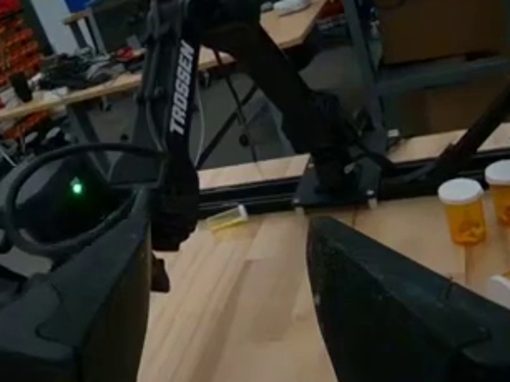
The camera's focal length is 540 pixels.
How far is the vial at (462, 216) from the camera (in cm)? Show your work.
Real span ≈ 7.7 cm
Edges: (459, 179), (465, 245)
Apparent span = sqrt((465 - 459)^2 + (245 - 179)^2) = 66 px
Depth = focal length * real span / apparent span = 540 * 7.7 / 66 = 63.0 cm
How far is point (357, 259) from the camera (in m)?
0.084
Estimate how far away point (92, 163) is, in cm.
38.7
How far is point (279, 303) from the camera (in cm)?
65.0
